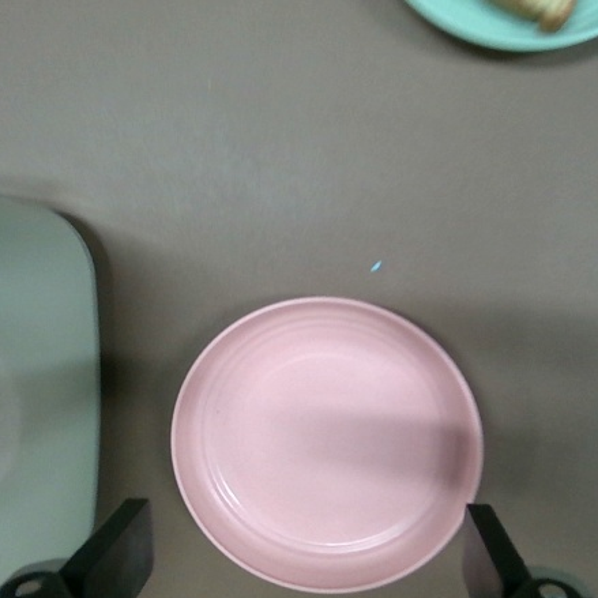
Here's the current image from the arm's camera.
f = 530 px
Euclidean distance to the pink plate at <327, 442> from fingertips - 19.3 cm
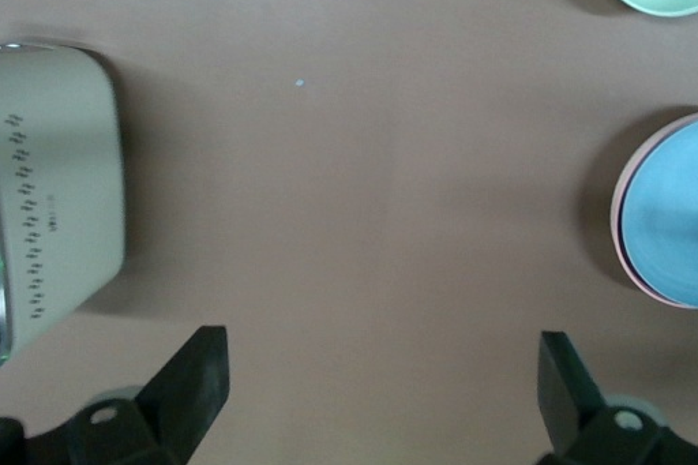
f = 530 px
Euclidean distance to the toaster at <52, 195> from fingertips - 38.6 cm
